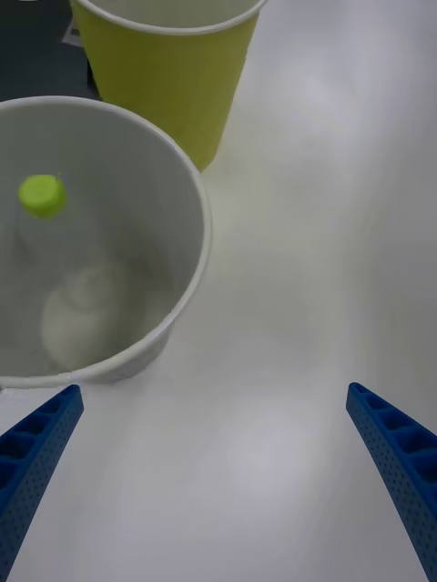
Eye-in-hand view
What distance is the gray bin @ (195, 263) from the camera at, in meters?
~0.249 m
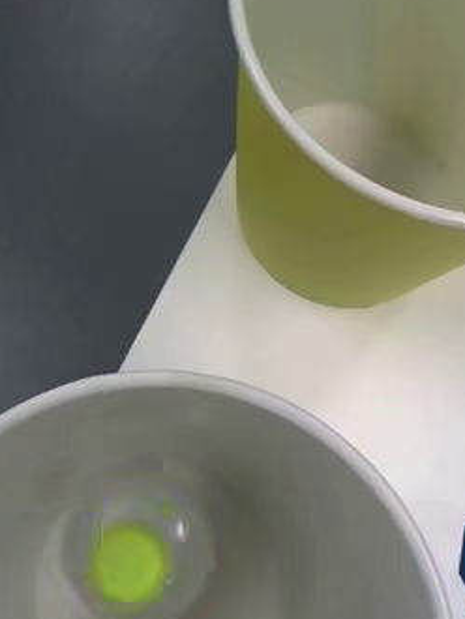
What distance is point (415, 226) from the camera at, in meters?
~0.305 m
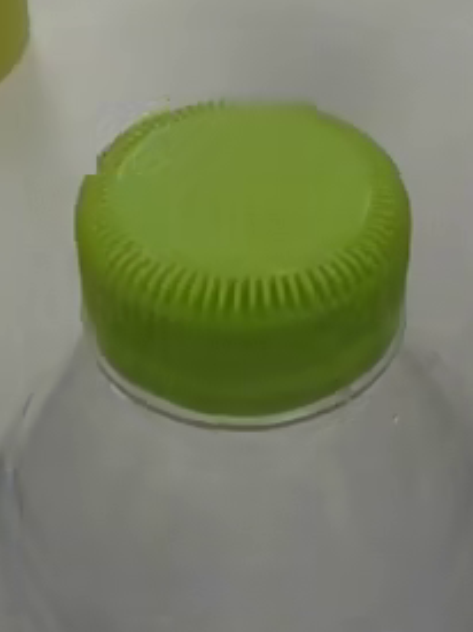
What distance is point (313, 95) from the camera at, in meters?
~0.434 m
